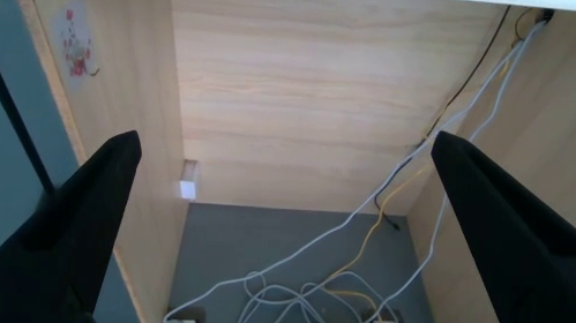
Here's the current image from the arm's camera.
Prompt: How far does the camera sit from the spot at <156, 156> (meters)? Number only.
Response: 0.729

Prompt: Does the spot at <151, 38> sit beyond the 0.5 meters mark from the camera?
Response: yes

Prompt: how about the spot at <20, 70>, is it farther than 3.2 meters from the camera
Response: no

